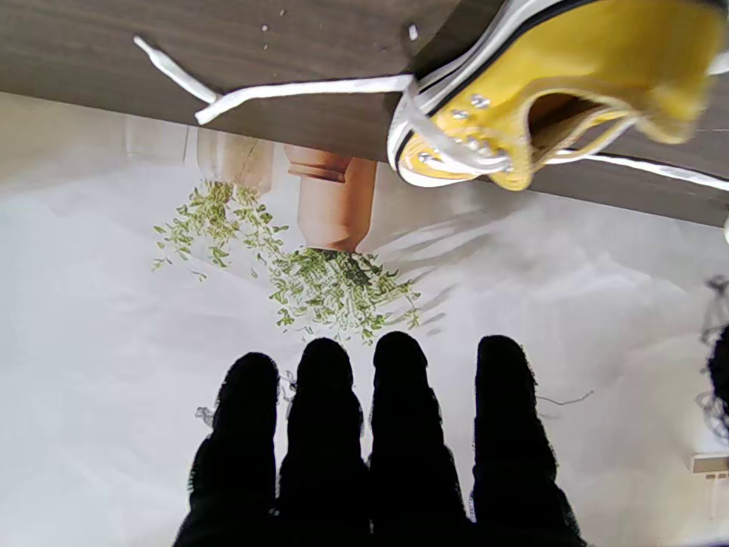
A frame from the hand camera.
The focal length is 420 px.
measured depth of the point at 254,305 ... 45.1 cm
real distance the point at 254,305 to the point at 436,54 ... 31.9 cm
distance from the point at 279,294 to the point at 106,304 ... 16.9 cm
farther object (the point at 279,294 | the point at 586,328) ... the point at 586,328
